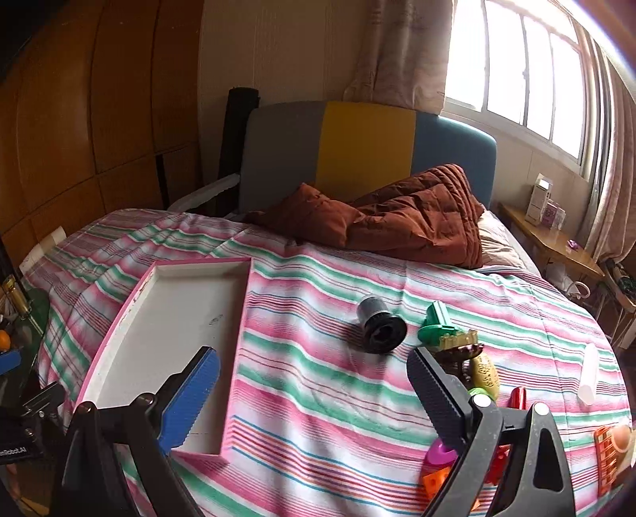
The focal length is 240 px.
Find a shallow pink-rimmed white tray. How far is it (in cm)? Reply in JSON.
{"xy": [119, 322], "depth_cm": 26.0}
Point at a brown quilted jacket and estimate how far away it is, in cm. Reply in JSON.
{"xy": [398, 217], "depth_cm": 45.9}
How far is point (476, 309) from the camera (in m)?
0.357
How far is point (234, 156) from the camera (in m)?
1.086
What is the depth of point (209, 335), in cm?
28.5
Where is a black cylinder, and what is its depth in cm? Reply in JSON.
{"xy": [380, 328], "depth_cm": 27.4}
